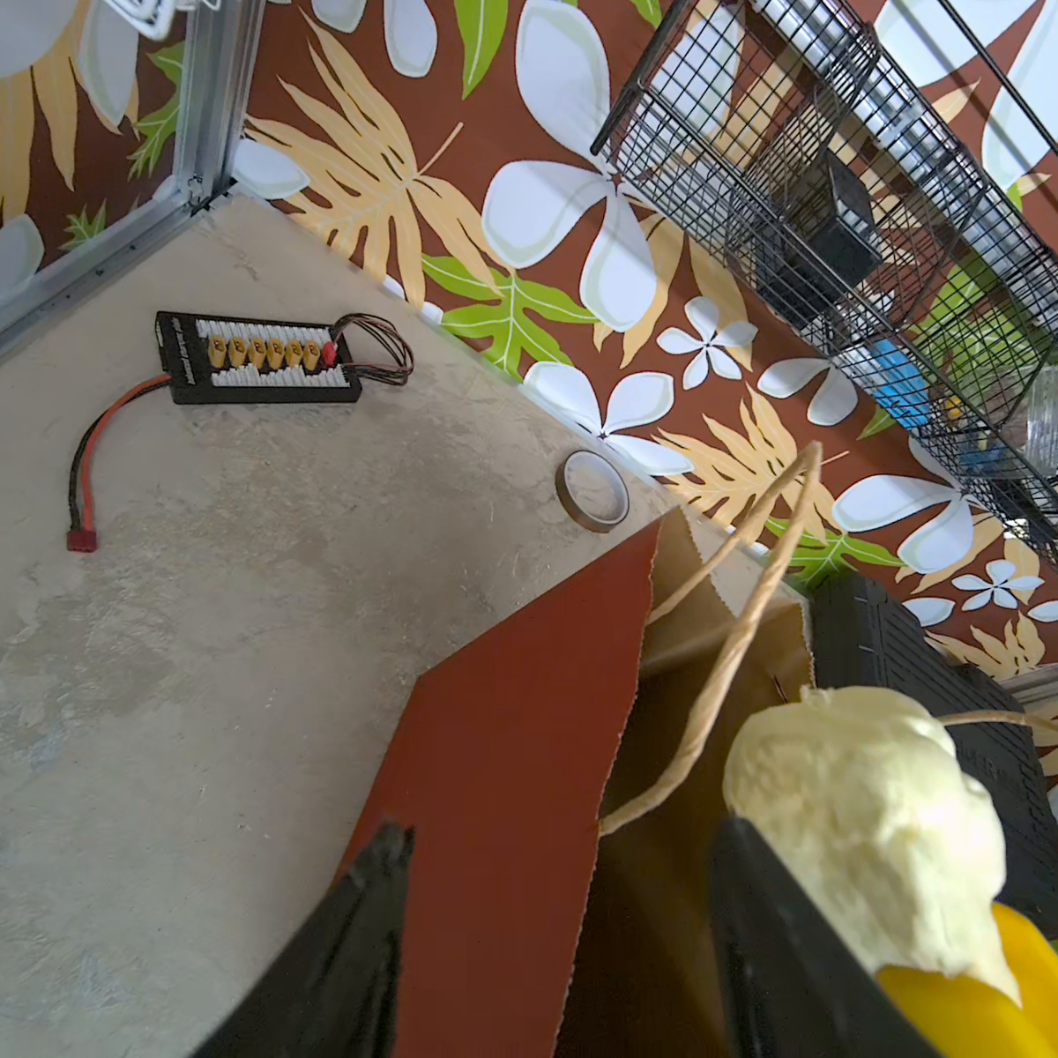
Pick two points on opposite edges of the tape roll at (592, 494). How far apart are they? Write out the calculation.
True size ≈ 8.7 cm
Opposite edges: (568, 456), (615, 526)
Apparent size = √((615 − 568)² + (526 − 456)²) = 84 px
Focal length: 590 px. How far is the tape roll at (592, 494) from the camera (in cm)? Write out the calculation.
Distance = focal length × true size ÷ apparent size = 590 × 8.7 ÷ 84 = 61.1 cm
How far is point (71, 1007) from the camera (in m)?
0.277
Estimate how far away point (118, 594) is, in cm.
36.0
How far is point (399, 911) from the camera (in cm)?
8.8
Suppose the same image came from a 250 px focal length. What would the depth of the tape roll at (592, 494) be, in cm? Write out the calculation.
Distance = focal length × true size ÷ apparent size = 250 × 8.7 ÷ 84 = 25.9 cm
